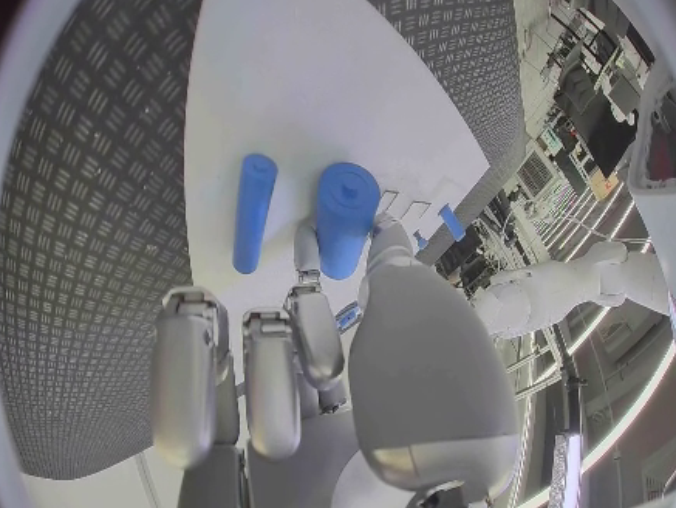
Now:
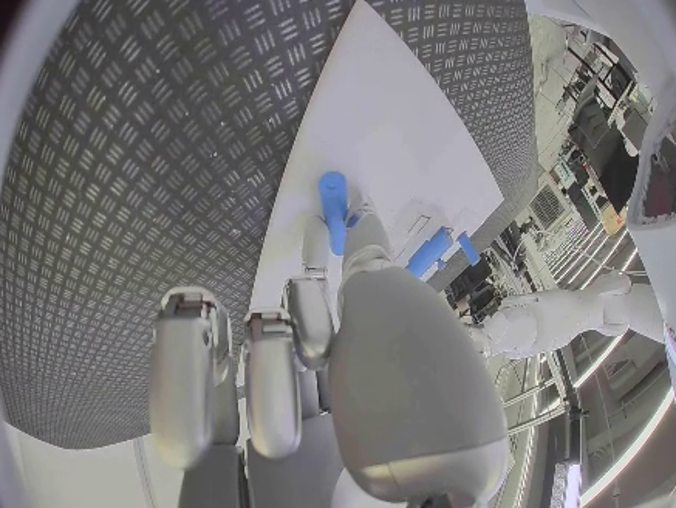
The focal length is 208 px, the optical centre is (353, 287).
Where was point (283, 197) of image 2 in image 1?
[197, 198]
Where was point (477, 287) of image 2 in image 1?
[467, 259]
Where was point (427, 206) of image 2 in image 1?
[395, 179]
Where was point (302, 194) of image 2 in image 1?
[219, 189]
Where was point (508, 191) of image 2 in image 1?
[495, 161]
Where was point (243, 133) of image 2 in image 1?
[128, 138]
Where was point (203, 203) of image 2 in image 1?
[111, 227]
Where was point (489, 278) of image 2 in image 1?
[479, 248]
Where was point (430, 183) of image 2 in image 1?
[395, 151]
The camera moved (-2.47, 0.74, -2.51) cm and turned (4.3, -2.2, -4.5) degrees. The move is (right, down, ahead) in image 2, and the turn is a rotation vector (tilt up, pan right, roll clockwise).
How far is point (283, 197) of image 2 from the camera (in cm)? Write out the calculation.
In image 1: (197, 198)
Lens distortion: too large to triangulate
Estimated depth ~ 10.0 cm
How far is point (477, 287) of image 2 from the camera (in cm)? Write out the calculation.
In image 1: (467, 259)
Lens distortion: too large to triangulate
Estimated depth ~ 163.0 cm
